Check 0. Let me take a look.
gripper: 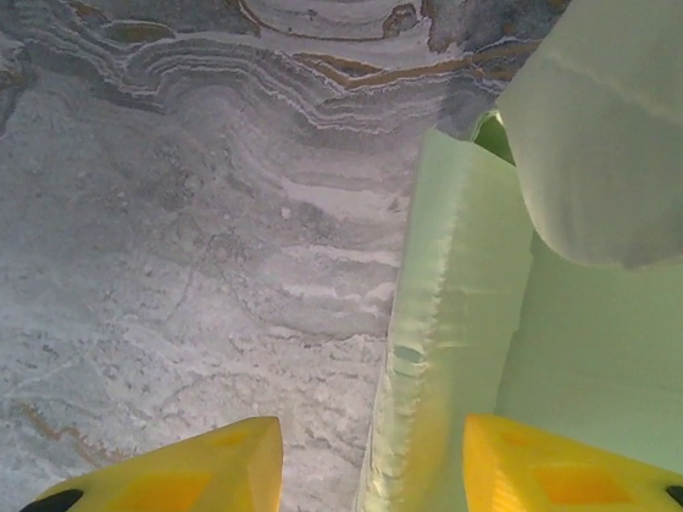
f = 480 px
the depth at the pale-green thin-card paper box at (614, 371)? 0.120 meters.
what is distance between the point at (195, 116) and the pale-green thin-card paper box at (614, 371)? 0.125 meters.
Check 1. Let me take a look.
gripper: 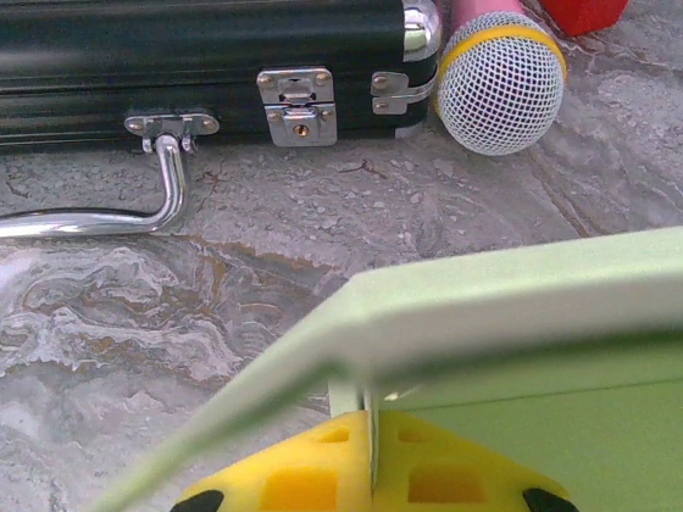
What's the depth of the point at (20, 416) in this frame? 0.173 meters.
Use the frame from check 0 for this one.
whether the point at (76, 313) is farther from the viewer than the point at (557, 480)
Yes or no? Yes.
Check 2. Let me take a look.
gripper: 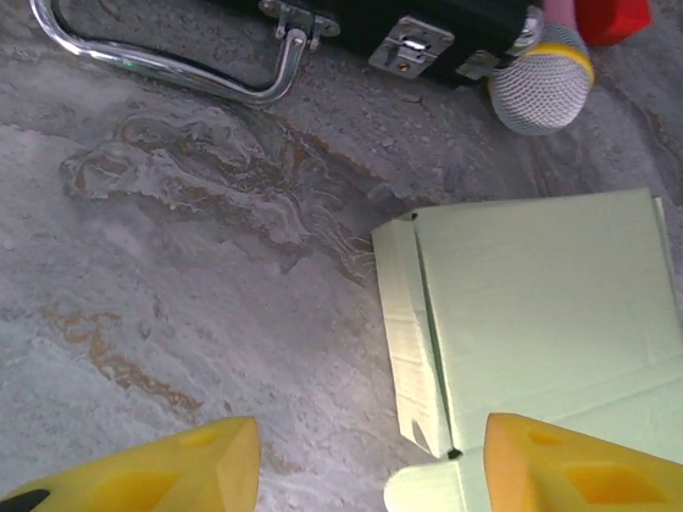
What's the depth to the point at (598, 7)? 0.286 meters.
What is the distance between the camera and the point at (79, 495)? 0.064 meters.
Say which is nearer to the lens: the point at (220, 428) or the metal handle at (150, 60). The point at (220, 428).
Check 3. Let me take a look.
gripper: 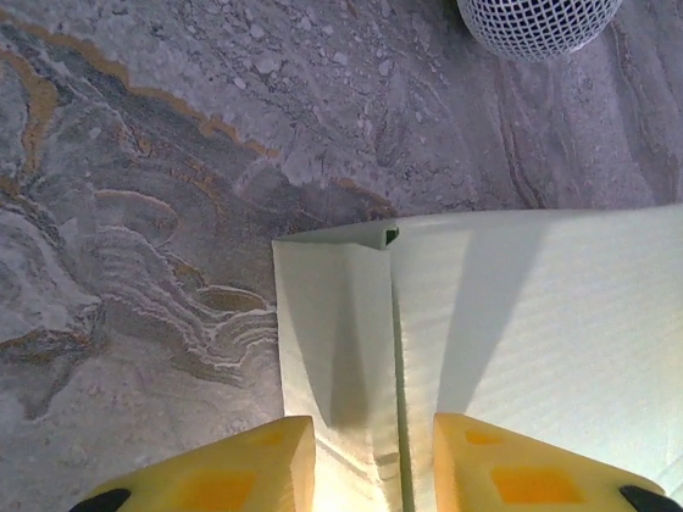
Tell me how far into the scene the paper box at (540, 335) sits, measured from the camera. 0.111 meters.
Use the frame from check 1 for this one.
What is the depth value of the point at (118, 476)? 0.162 meters.
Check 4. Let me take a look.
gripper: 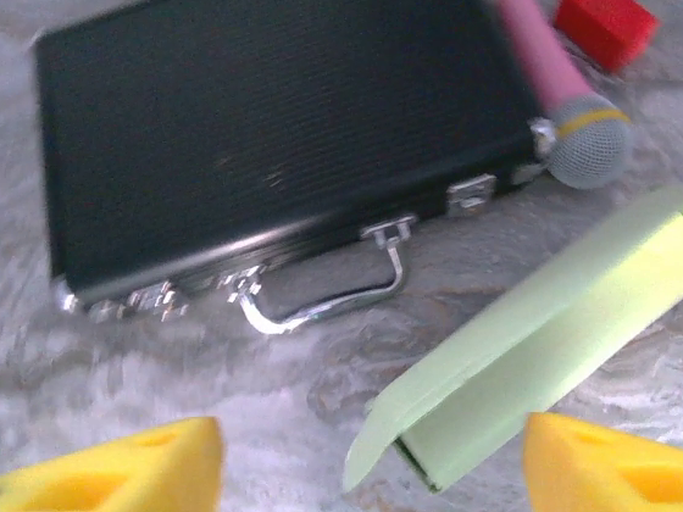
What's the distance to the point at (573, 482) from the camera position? 0.069 meters.
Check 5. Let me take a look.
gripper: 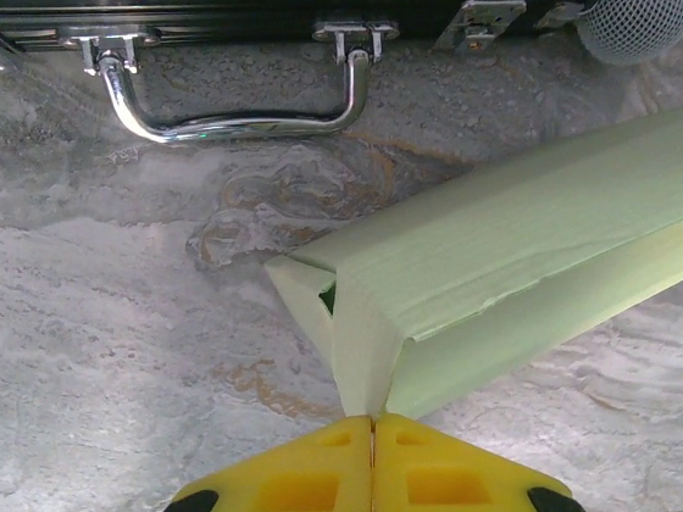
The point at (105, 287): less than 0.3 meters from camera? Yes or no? Yes.
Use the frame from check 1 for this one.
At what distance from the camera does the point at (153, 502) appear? 0.158 meters.
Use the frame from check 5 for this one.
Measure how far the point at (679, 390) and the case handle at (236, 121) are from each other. 0.268 meters.
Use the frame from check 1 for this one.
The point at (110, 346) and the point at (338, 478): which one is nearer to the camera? The point at (338, 478).
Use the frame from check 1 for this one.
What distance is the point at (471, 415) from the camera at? 0.160 meters.
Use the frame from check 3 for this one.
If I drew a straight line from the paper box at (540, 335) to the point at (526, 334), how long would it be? 0.006 meters.
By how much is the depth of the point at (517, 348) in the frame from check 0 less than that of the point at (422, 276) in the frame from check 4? 0.186 meters.
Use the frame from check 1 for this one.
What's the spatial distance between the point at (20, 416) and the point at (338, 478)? 0.156 meters.
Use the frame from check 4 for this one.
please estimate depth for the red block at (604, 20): 0.309 meters.
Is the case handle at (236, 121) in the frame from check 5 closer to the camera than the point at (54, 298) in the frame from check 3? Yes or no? No.
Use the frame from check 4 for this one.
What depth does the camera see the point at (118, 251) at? 0.273 meters.
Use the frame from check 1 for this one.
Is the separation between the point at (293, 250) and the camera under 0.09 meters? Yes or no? No.
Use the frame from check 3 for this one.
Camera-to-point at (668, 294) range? 0.154 meters.
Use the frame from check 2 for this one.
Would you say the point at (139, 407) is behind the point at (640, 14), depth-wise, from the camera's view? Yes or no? No.
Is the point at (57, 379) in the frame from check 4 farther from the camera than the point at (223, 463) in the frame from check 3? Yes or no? Yes.
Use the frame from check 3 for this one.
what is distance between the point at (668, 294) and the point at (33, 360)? 0.178 meters.
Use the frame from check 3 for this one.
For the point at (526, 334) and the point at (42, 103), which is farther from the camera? The point at (526, 334).
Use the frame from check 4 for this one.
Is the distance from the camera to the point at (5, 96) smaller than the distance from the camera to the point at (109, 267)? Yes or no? No.
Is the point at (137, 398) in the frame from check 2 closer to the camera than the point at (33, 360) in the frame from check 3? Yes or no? No.
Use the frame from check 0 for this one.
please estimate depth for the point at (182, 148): 0.122 meters.
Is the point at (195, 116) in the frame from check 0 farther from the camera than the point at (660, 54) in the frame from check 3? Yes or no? No.
